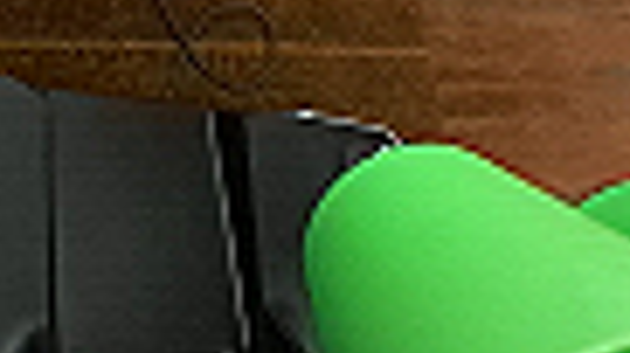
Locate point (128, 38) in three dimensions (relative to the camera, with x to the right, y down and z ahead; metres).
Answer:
(-0.257, -0.190, 0.832)

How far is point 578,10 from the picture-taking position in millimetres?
1529

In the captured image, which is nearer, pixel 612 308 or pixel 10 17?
pixel 612 308

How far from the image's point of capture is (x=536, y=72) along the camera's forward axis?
1.402m

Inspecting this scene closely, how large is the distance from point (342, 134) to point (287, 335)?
0.224 meters

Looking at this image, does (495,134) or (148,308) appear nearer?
(148,308)

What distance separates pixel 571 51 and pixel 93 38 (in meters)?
1.115

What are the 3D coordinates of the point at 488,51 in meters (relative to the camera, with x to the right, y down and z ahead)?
(0.343, -0.253, 1.310)

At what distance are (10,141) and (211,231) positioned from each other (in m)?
0.218

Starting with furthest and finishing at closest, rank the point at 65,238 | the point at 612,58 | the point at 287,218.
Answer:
the point at 612,58 > the point at 287,218 > the point at 65,238

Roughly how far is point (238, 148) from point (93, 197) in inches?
6.37

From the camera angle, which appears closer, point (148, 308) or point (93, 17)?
point (148, 308)

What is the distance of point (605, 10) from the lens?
161.0 centimetres

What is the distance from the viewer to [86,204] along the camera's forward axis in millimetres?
513

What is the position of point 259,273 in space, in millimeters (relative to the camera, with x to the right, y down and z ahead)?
(-55, 94, 610)

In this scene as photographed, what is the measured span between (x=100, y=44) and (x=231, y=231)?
0.358 meters

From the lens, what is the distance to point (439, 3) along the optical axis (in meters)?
1.235

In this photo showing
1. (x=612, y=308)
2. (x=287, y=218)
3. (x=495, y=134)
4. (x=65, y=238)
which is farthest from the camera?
(x=495, y=134)

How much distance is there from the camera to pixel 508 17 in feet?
4.475

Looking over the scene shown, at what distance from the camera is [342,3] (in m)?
1.090

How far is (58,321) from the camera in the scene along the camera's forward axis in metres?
0.464

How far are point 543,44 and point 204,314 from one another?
43.71 inches

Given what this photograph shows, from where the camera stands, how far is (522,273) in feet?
0.527
